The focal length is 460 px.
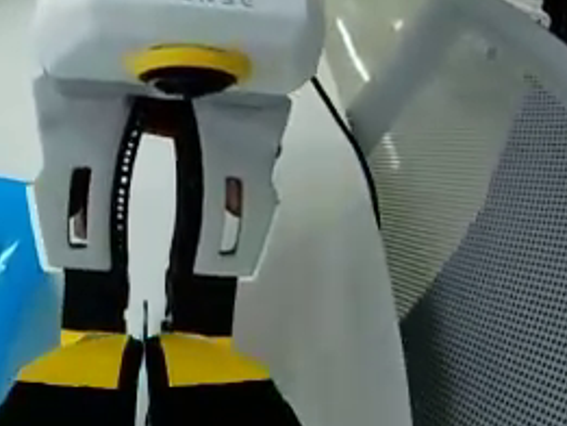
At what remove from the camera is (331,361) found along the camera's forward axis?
0.24 meters

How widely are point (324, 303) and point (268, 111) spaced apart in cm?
14.9

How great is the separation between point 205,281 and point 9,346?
0.13 m

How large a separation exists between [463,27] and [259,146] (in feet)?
0.90

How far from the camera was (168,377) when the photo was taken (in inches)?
3.55

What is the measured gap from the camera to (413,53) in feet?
1.26

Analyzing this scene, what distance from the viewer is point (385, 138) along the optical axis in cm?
40.5

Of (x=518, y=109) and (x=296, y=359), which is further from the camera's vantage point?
(x=518, y=109)

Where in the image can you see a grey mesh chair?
(565, 322)

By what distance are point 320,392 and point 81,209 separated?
6.23 inches

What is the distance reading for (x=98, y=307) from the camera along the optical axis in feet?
0.47

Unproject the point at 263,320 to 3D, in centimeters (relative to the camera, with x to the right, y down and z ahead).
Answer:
(-0.9, 6.0, 25.3)

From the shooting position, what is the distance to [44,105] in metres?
0.13

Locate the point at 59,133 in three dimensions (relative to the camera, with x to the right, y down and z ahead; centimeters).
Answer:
(-7.0, -2.4, 13.1)

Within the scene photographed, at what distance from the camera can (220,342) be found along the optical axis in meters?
0.16

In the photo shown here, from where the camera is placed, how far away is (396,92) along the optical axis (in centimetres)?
40.0

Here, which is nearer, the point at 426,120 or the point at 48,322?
the point at 48,322

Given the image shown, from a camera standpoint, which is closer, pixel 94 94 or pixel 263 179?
pixel 94 94
